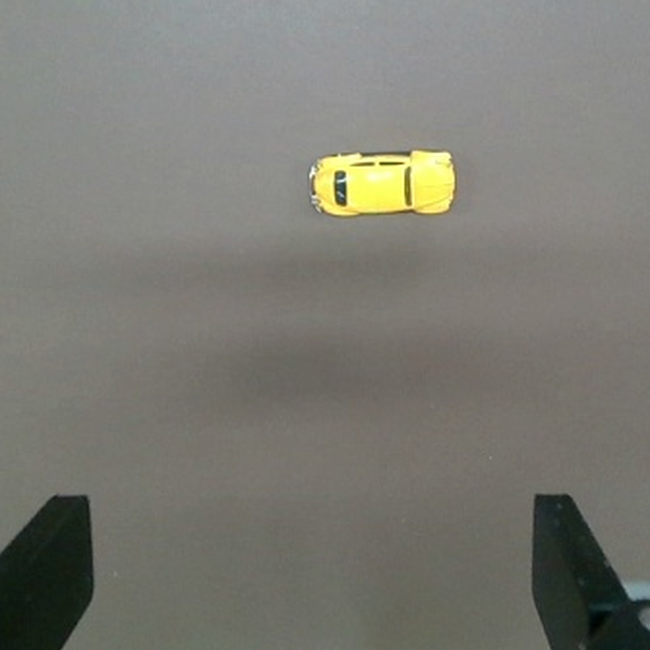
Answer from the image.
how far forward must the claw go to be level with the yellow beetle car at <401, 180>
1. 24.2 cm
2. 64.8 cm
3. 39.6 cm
3

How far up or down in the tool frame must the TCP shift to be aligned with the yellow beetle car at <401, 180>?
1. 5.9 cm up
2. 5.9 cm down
1

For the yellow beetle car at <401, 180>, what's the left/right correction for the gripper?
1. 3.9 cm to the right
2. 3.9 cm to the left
1

